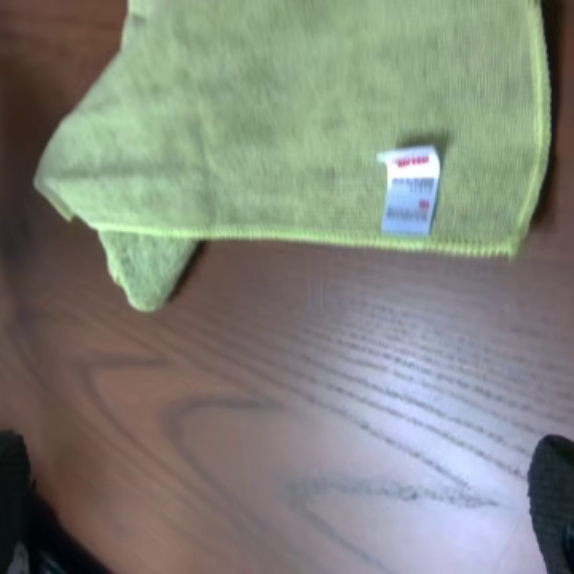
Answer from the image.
Would pushing the white tag seen at (412,165) toward the gripper mean moving it rightward in the camera's view?
Options: no | yes
no
If we cropped this photo down to only its left half, would the white tag seen at (412,165) still be in it?
Options: yes | no
no
